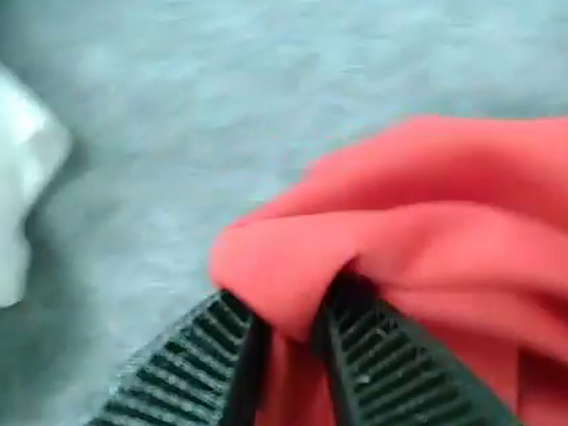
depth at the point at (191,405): 0.09 m
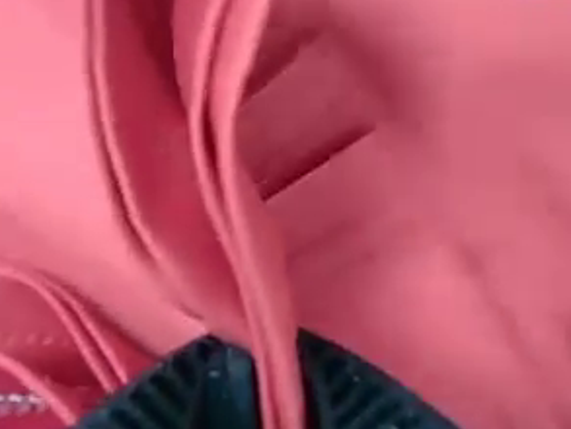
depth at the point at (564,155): 0.14 m
